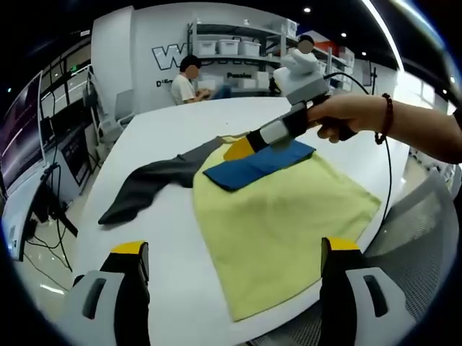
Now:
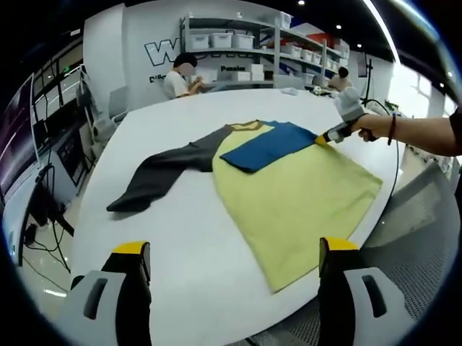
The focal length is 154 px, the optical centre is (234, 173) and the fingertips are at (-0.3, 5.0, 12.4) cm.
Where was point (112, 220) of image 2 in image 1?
[103, 230]
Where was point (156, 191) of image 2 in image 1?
[143, 202]
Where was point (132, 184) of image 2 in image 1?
[119, 195]
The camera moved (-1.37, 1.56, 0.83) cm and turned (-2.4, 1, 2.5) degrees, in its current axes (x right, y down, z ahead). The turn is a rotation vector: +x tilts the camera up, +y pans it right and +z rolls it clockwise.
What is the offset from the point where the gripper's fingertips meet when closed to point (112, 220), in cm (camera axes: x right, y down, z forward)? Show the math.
Match in image 1: (103, 230)
Lens distortion: too large to triangulate
Depth ≈ 20.3 cm
Right of the camera ≈ -22.3 cm
Down from the camera ≈ 8.7 cm
Offset = (right, down, depth) - fingertips = (-22.3, 8.7, 20.3) - (-0.3, 5.0, 12.4) = (-22.0, 3.7, 7.9) cm
If I closed now, would that point be between the fingertips? no
